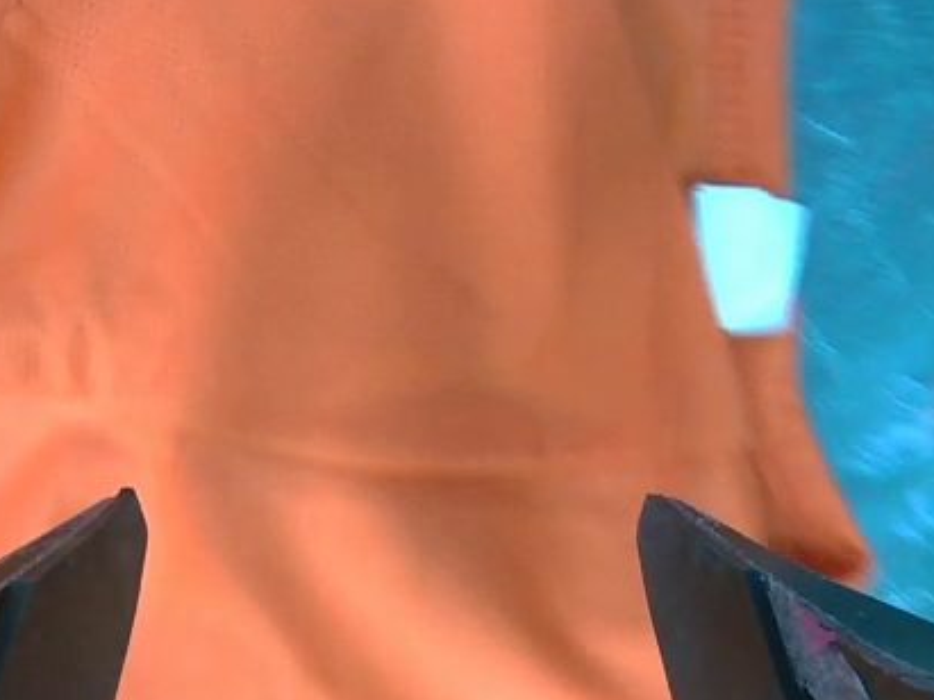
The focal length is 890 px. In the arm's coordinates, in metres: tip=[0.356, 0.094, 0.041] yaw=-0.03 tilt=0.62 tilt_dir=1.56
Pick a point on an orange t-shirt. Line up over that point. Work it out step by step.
Orange t-shirt: pixel (239, 185)
Where the gripper would land: (391, 460)
Offset right in the image ≈ -0.028 m
Offset up in the image ≈ 0.054 m
Image right, in the arm's axes = (cos(yaw), sin(yaw)) = (cos(-0.03), sin(-0.03)) = (1.000, -0.030)
Image up, in the arm's axes = (-sin(yaw), cos(yaw)) = (0.030, 1.000)
Move = offset right × image right + offset up × image up = -0.028 × (1.000, -0.030) + 0.054 × (0.030, 1.000) = (-0.026, 0.055) m
Goal = tip + move = (0.356, 0.094) + (-0.026, 0.055) = (0.330, 0.149) m
Distance to move = √((-0.026)² + 0.055²) = 0.061 m
Lined up before the move (within 0.02 m)? 0.061 ≥ 0.02, so no
